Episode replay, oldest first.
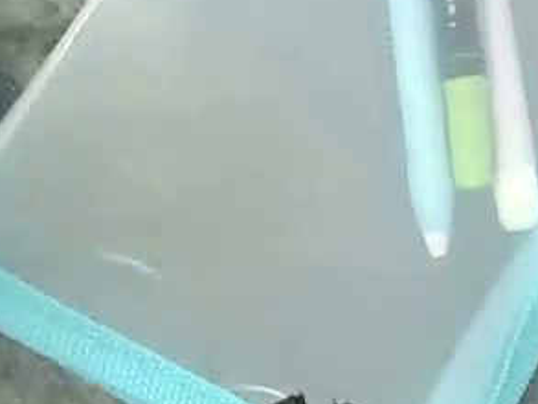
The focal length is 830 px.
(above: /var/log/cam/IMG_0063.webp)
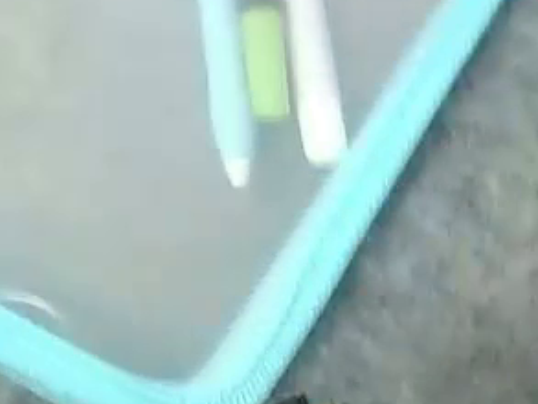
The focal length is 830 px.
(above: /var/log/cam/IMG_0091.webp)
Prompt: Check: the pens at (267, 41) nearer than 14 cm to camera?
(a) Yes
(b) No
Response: b

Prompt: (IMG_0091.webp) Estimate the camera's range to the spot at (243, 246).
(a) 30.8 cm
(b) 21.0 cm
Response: b

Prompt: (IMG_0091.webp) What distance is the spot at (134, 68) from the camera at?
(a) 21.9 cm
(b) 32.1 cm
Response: a

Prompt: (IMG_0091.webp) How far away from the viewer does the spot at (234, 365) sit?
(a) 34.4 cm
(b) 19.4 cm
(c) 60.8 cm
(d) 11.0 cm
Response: b

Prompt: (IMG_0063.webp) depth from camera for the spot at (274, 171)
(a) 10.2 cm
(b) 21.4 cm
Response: b

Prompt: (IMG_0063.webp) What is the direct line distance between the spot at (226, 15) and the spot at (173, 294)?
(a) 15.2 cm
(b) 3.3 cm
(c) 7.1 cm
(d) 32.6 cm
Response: c

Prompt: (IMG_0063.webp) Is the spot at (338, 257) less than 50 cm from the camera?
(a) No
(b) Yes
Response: b

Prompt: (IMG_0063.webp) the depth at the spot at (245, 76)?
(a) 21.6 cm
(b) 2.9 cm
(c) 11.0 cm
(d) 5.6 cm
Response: a

